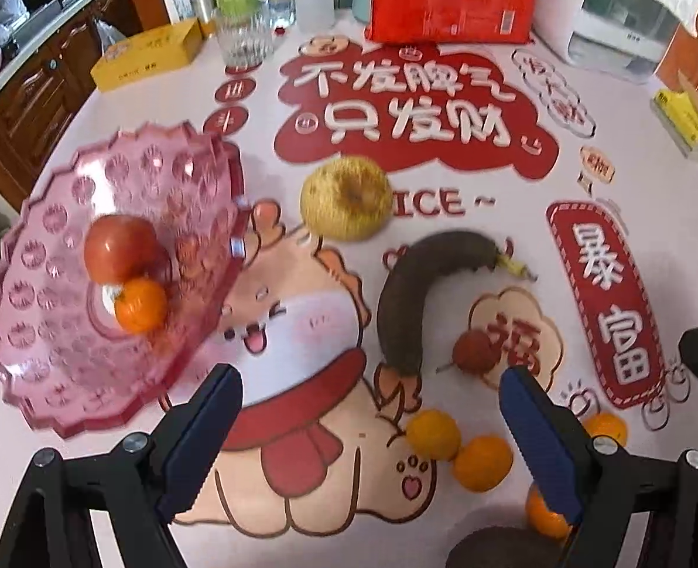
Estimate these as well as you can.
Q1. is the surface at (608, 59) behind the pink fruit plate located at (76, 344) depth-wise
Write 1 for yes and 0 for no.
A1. 1

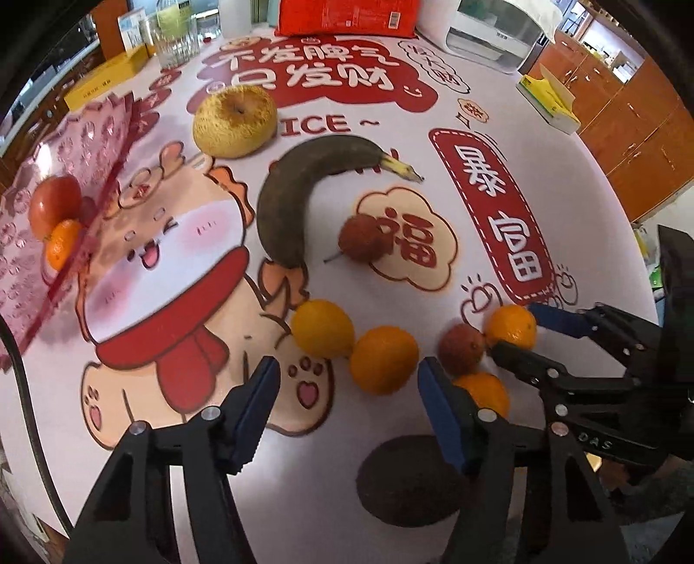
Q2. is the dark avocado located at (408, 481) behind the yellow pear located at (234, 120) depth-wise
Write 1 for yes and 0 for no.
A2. 0

